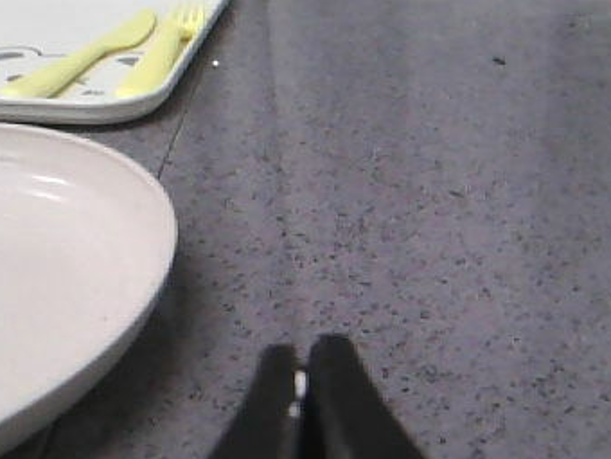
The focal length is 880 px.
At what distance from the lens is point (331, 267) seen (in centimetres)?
31.0

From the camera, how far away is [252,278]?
0.304 m

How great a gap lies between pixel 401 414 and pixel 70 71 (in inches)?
11.59

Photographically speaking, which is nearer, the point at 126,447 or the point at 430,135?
the point at 126,447

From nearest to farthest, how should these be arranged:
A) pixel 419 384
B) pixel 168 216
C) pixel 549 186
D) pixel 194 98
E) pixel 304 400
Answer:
pixel 304 400 → pixel 419 384 → pixel 168 216 → pixel 549 186 → pixel 194 98

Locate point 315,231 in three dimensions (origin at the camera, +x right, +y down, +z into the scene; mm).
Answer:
(4, 1, 333)

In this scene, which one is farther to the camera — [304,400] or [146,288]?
[146,288]

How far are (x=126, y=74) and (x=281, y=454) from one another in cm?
40.9

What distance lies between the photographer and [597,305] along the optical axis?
0.292 metres

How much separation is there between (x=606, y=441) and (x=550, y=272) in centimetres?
8.2

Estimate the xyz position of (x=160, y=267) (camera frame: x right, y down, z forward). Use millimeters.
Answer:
(-42, 11, 257)

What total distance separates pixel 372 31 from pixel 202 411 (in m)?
0.367

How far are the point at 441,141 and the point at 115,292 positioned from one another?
186 millimetres

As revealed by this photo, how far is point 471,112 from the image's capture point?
441mm

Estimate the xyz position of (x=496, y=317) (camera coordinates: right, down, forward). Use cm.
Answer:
(6.1, 2.8, 28.5)

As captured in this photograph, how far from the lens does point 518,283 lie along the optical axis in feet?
0.996

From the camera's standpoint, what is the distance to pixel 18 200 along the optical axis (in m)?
0.334

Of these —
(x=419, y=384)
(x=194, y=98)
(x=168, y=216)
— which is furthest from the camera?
(x=194, y=98)

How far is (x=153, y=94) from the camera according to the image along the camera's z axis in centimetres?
41.5

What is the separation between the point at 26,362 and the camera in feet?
0.854

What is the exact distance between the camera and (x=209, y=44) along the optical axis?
53.3 cm

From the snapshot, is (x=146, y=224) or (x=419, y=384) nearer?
(x=419, y=384)

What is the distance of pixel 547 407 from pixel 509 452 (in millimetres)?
22
